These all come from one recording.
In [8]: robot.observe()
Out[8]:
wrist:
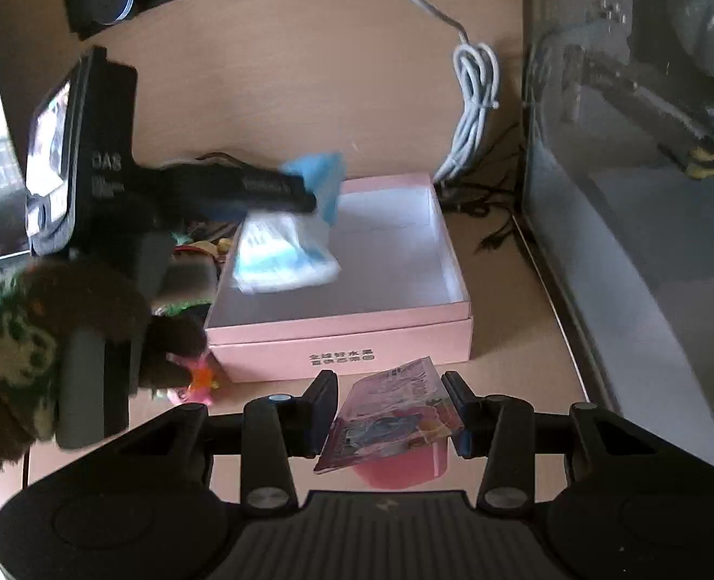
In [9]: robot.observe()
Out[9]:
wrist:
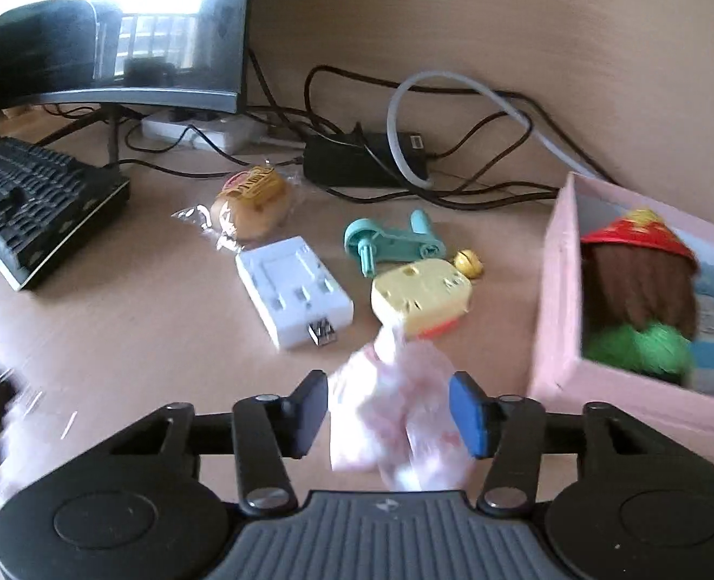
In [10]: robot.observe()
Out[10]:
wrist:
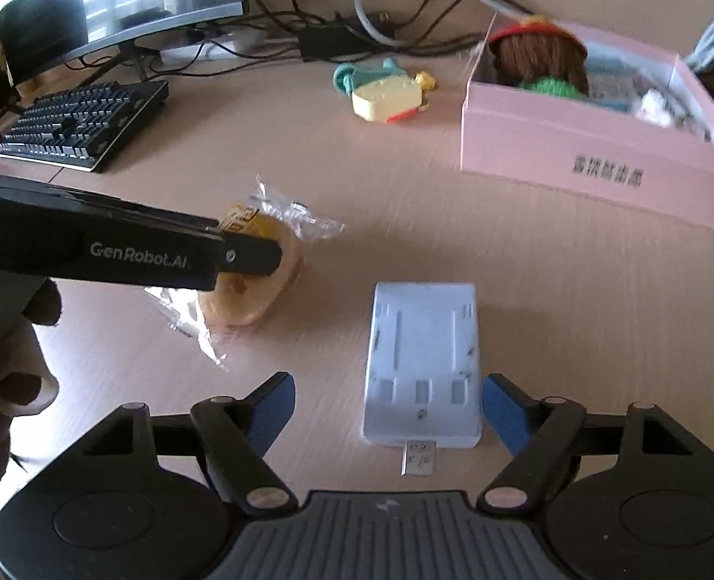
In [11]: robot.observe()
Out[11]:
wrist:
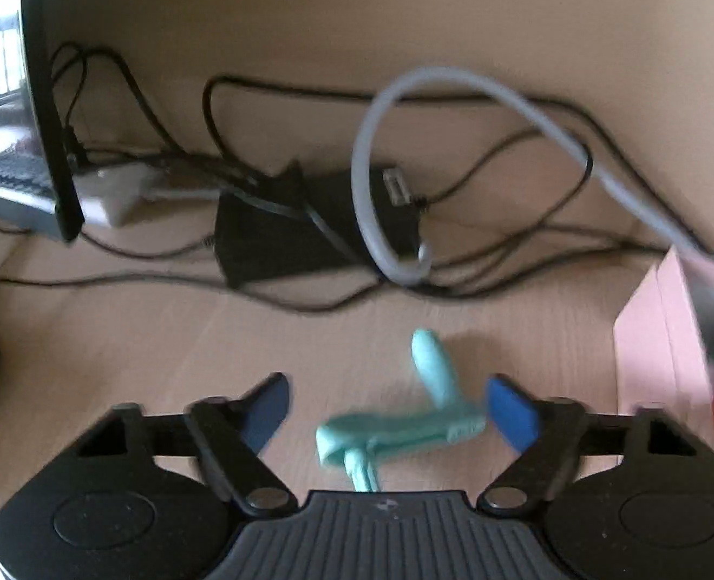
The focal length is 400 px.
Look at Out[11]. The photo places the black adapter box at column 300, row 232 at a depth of 20.8 centimeters.
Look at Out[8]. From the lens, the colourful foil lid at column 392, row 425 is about 10.7 centimeters away.
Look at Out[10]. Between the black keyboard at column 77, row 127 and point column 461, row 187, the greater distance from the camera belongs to the black keyboard at column 77, row 127.
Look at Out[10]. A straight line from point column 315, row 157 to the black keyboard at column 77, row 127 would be 32.8 centimeters long.
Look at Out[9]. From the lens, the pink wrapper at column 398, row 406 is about 17.4 centimeters away.
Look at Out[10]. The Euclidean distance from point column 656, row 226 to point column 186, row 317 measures 30.9 centimeters.
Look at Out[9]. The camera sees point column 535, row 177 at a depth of 34.9 centimeters.
